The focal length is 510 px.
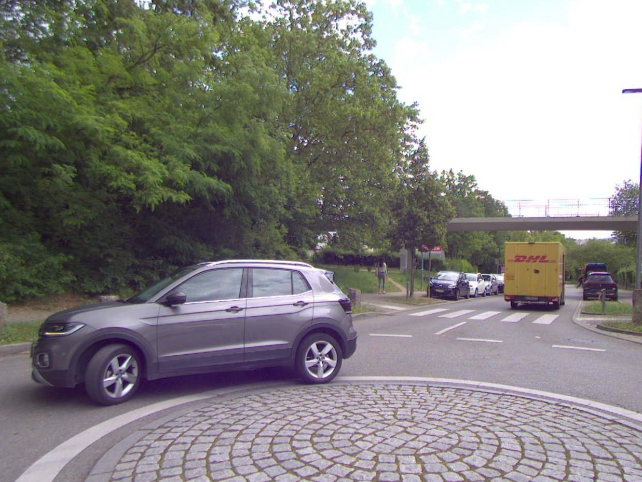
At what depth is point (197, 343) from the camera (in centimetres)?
617

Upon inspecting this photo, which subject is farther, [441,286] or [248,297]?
[441,286]

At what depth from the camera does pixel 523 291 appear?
65.9ft

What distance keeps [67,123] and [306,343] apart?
9940 millimetres

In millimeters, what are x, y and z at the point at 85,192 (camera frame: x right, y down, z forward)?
(-7056, -1371, 15554)

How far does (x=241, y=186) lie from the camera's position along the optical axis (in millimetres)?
17350

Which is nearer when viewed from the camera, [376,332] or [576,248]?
[376,332]

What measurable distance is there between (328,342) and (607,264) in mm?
77691

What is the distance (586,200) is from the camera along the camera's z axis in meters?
40.7

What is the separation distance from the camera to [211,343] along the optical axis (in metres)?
6.20

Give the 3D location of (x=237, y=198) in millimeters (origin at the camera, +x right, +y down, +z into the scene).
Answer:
(-2928, -1433, 18120)

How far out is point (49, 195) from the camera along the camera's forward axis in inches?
558

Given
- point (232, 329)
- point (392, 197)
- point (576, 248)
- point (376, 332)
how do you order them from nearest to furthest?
point (232, 329) < point (376, 332) < point (392, 197) < point (576, 248)

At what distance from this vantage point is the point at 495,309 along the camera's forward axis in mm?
18044

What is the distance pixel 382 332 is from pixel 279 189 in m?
10.3

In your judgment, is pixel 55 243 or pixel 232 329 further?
pixel 55 243

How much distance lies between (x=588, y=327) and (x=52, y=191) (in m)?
16.4

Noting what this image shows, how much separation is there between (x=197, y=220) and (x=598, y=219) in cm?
2963

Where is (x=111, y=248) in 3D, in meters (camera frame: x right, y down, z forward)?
(-6.20, 0.22, 15.29)

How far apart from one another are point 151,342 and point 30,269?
8630 millimetres

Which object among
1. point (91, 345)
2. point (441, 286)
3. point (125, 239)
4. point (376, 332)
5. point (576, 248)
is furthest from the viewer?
point (576, 248)

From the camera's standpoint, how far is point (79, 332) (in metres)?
5.84

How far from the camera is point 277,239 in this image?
2257cm
